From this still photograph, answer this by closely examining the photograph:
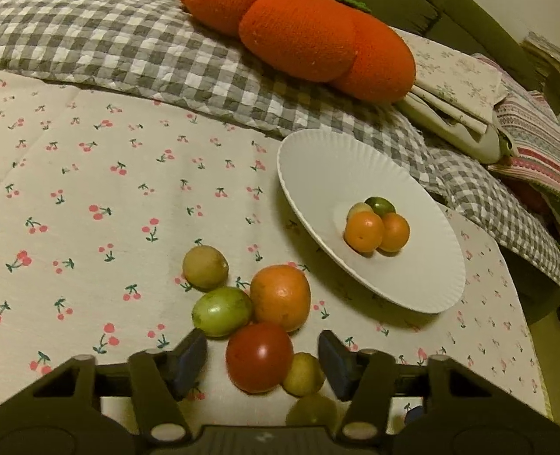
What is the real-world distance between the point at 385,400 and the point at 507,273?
1.498ft

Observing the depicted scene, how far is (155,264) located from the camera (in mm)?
193

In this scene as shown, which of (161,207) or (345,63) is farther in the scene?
(345,63)

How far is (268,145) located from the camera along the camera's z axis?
0.327 m

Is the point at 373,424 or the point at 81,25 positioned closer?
the point at 373,424

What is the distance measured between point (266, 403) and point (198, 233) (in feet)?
0.400

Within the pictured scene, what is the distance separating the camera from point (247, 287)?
0.213m

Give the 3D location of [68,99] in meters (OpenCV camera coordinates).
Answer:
(-0.206, -0.135, 0.258)

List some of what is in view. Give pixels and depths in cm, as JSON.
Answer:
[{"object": "grey checked quilt", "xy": [114, 40], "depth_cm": 27.5}, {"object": "small yellowish fruit", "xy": [302, 373], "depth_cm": 16.9}, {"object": "cherry-print cloth", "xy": [49, 193], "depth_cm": 18.9}]

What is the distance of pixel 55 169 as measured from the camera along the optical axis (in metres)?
0.204

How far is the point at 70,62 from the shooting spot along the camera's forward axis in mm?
258

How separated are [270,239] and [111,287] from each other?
0.402 feet

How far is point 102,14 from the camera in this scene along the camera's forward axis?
0.906 feet

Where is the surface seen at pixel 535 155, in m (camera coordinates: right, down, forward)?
(0.532, -0.166, 0.514)

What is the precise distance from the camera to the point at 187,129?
0.294 meters

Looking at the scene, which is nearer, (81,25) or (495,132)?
(81,25)

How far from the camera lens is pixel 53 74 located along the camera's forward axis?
25.6cm

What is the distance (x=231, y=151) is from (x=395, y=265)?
18.4 centimetres
